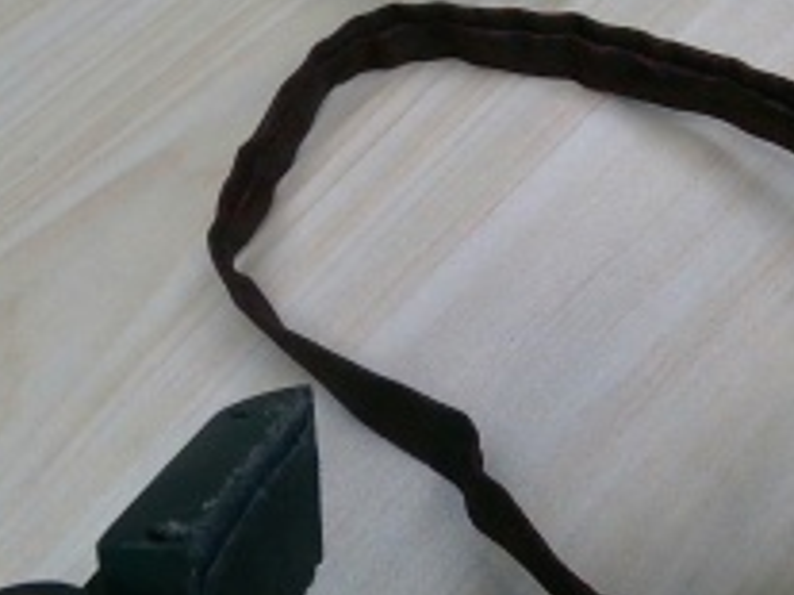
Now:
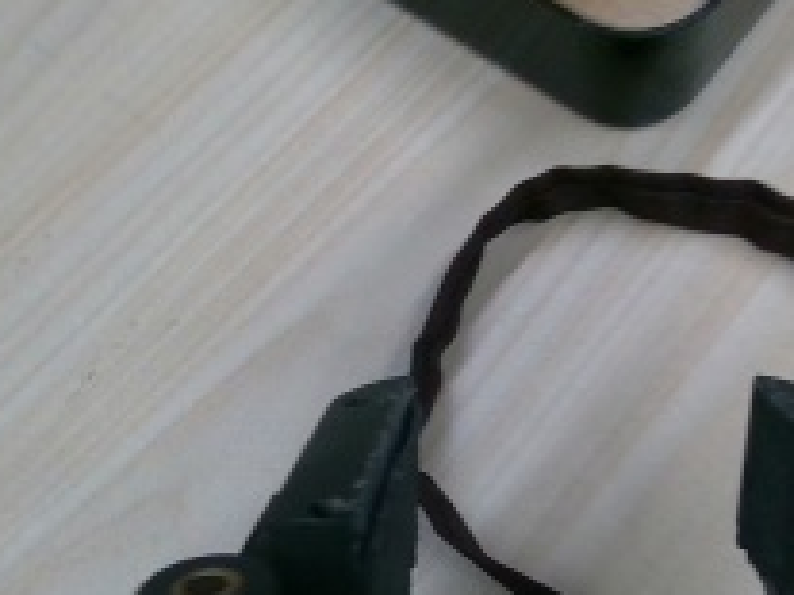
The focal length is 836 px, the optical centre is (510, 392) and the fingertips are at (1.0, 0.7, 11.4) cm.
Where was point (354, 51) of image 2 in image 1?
out of view
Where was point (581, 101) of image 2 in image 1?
out of view
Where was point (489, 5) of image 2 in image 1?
out of view
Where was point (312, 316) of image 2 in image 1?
[164, 153]
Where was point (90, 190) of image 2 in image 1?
out of view
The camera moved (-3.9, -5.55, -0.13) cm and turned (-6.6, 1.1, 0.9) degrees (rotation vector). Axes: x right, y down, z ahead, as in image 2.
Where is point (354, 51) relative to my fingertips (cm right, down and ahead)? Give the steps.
Same point in image 1: out of view, so can't triangulate
Depth by eye ≈ 19.2 cm
Right of the camera = (x − centre x) × depth ÷ focal length = (354 − 510) × 19.2 ÷ 836 = -3.6 cm
Down from the camera = (y − centre y) × depth ÷ focal length = (51 − 392) × 19.2 ÷ 836 = -7.8 cm
From the fingertips = (right, down, depth) − fingertips = (-3.6, -7.8, 19.2) − (1.0, 0.7, 11.4) = (-4.6, -8.5, 7.8) cm
If I closed now, would that point be between the fingertips? no
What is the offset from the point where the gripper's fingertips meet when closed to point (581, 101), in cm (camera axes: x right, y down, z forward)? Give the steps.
Same point in image 1: out of view, so can't triangulate
Depth by eye ≈ 17.8 cm
Right of the camera = (x − centre x) × depth ÷ focal length = (581 − 510) × 17.8 ÷ 836 = 1.5 cm
Down from the camera = (y − centre y) × depth ÷ focal length = (101 − 392) × 17.8 ÷ 836 = -6.2 cm
From the fingertips = (right, down, depth) − fingertips = (1.5, -6.2, 17.8) − (1.0, 0.7, 11.4) = (0.5, -6.9, 6.4) cm
If I closed now, would that point be between the fingertips? no
